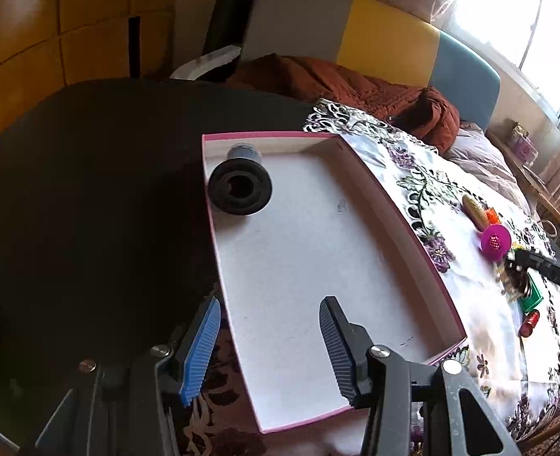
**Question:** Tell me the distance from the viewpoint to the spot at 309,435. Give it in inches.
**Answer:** It's roughly 5.2 in from the lens.

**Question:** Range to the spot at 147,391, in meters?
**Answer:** It's about 0.053 m away.

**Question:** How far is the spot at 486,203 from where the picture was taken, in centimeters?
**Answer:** It's roughly 41.1 cm from the lens.

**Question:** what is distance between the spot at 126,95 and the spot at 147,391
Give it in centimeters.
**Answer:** About 54.9 cm apart.

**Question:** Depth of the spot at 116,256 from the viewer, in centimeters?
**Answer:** 19.4 cm or so.

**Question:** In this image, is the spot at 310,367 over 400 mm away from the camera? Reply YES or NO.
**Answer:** NO

